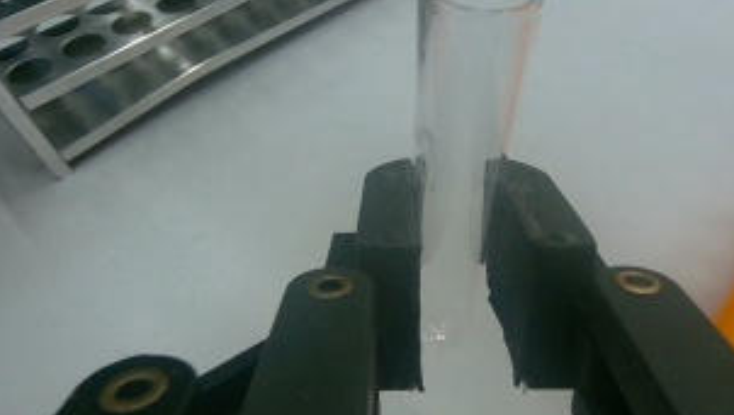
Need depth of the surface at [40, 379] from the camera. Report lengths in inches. Somewhere near 7.6 in.
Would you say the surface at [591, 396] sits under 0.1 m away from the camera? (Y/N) Y
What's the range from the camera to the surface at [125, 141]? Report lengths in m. Looks like 0.266 m.
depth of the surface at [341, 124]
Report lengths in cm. The depth is 26.1 cm.
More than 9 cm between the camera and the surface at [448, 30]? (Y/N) N
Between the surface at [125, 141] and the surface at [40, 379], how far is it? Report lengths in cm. roughly 11.7 cm
